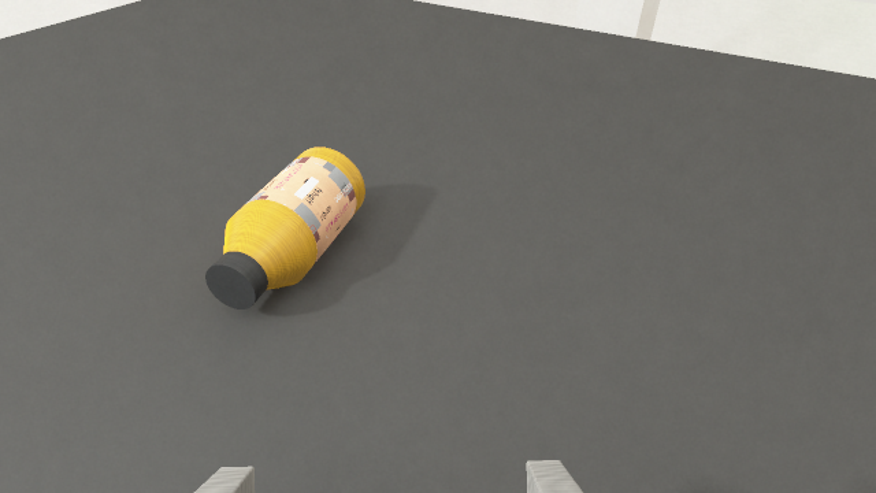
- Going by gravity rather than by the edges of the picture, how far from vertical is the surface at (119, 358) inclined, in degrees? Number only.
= 90
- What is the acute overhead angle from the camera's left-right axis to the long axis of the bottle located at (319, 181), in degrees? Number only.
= 72
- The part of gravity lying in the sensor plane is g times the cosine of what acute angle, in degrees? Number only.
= 36
